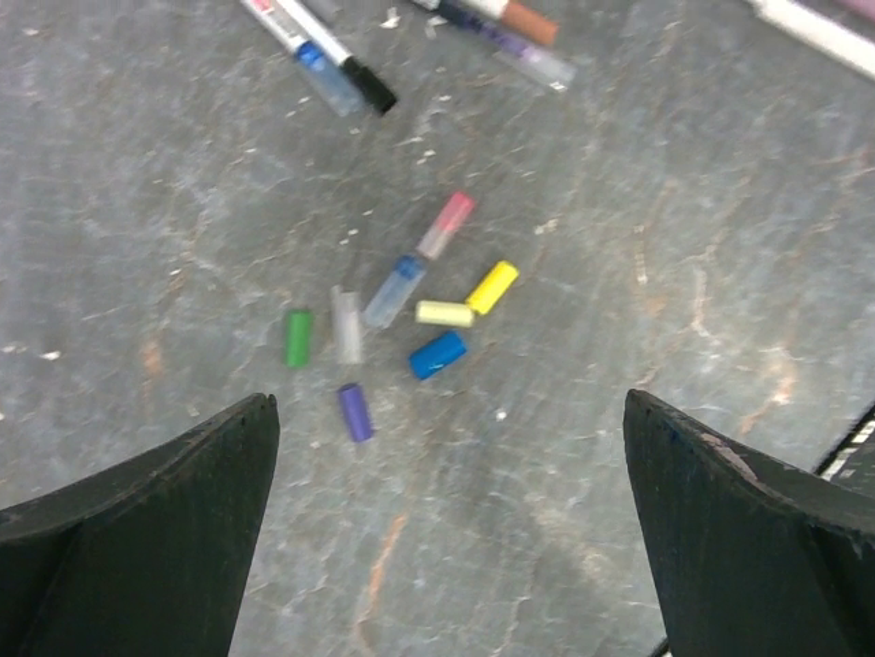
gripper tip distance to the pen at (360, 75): 0.233 m
